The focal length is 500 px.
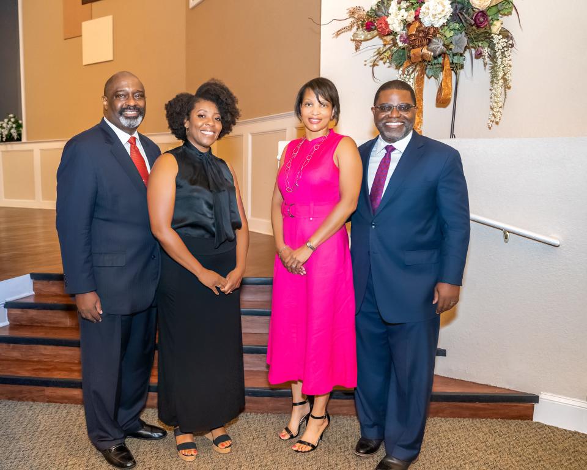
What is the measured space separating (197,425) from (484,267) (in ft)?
5.72

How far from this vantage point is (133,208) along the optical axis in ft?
7.02

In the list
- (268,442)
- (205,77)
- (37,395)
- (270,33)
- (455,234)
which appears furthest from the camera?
(205,77)

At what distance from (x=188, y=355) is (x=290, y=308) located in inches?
19.7

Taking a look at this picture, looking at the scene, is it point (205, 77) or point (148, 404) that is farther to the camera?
point (205, 77)

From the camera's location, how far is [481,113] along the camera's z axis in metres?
3.49

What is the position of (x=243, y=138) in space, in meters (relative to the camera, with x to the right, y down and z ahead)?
(-0.63, -1.20, 6.20)

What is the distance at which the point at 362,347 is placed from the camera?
2.34 m

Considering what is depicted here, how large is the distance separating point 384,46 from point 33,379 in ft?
9.65

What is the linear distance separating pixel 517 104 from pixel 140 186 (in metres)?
2.62

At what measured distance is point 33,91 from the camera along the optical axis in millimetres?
9234

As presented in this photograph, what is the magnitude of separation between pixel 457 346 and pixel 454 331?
0.09 metres

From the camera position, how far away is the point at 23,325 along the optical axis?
346 cm

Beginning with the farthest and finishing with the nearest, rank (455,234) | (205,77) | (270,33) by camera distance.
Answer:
(205,77) → (270,33) → (455,234)

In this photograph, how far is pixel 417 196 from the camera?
2102 mm

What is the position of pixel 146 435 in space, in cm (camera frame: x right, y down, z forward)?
(-74, 100, 249)

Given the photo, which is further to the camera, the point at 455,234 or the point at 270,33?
the point at 270,33

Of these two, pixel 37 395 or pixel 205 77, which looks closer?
pixel 37 395

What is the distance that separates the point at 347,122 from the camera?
342 cm

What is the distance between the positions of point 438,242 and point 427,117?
5.34ft

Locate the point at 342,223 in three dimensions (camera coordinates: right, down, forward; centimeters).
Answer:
(21, -5, 216)

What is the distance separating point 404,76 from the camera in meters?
3.06

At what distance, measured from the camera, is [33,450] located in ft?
7.89
